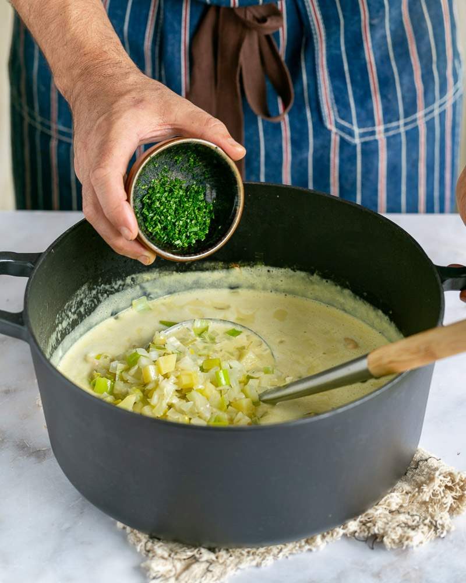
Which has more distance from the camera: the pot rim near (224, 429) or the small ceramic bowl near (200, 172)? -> The small ceramic bowl
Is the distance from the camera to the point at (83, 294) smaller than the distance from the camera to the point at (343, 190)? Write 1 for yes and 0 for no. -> 1
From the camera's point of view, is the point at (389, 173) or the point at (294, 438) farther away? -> The point at (389, 173)
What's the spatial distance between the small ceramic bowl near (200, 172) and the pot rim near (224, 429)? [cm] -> 27 cm
